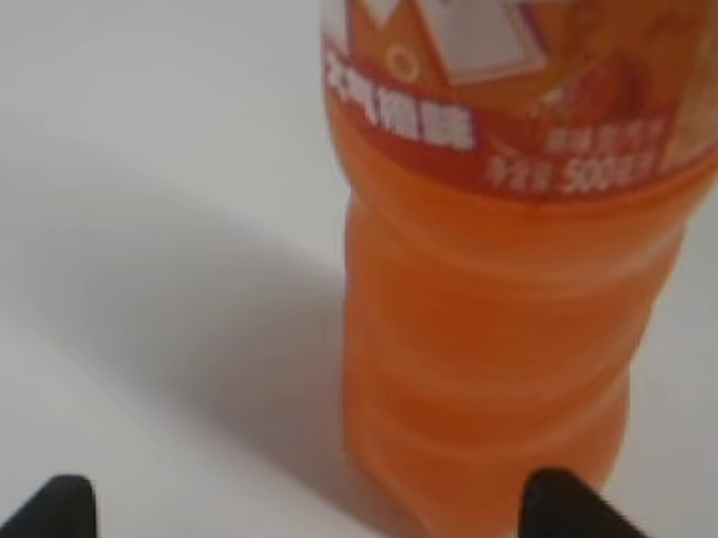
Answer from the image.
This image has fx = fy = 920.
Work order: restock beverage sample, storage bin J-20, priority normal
1. What is the depth value of the bottle at pixel (529, 225), in cm?
12.6cm
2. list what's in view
drink bottle, pale surface, two dark gripper tips
3. Not the pixel distance, the real one: how far is the surface at (353, 433) from the surface at (402, 149), in cm?
9.2cm
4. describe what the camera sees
A blurry close-up of a plastic bottle of orange drink standing on a plain pale surface, with two dark gripper tips at the bottom edge.
5. Between the bottle at pixel (529, 225) and the surface at (79, 394), how far is it, in cm?
13.8cm
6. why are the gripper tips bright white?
They aren't, they're black.
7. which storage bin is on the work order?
The work order lists storage bin J-20.
